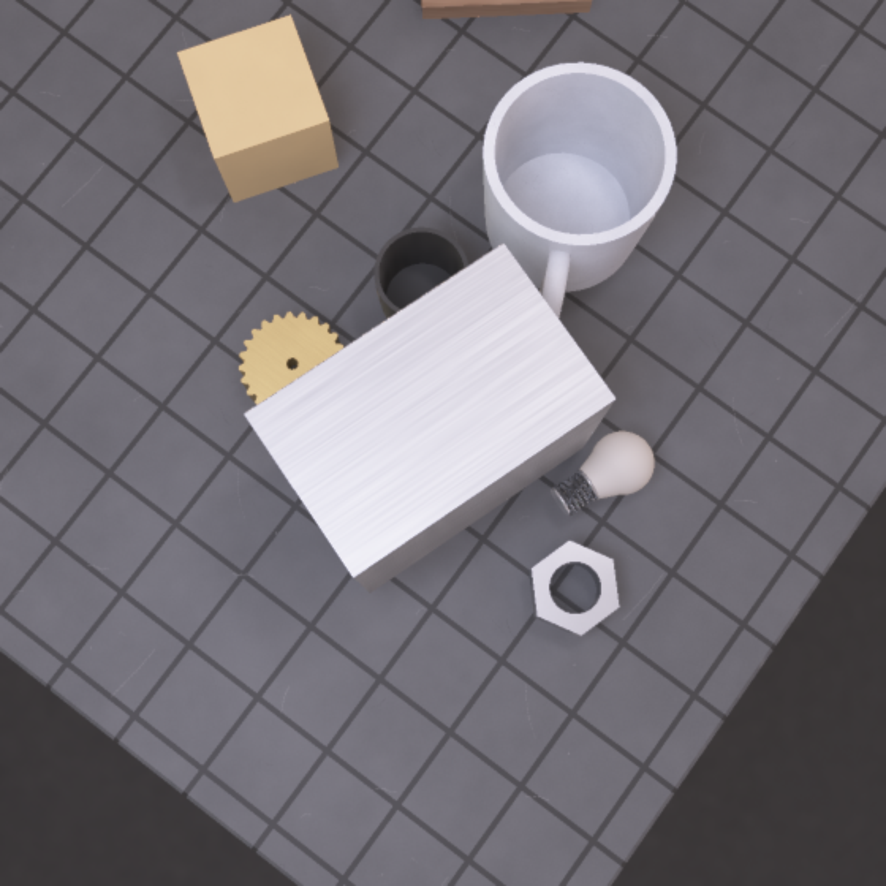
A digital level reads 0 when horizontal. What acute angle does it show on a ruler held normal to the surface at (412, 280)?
90°.
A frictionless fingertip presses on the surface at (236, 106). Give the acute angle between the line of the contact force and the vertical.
0°.
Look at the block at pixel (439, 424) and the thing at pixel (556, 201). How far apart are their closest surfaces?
0.6 centimetres.
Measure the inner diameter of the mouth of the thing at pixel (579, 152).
7.6 centimetres.
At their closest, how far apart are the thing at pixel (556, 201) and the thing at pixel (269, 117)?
7.5 centimetres.
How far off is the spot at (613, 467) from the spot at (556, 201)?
14.5 centimetres.
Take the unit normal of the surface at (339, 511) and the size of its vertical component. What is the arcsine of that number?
90°.
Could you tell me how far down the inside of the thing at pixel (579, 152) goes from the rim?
8.1 centimetres.
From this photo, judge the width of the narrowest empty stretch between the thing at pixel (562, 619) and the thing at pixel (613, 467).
1.2 centimetres.
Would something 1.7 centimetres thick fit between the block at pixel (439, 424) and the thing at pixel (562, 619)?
Yes.
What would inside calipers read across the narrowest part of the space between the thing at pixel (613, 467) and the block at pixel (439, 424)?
0.4 centimetres.
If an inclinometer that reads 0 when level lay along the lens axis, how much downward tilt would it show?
80°.
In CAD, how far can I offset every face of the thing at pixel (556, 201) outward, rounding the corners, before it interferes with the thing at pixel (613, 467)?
5.6 centimetres.
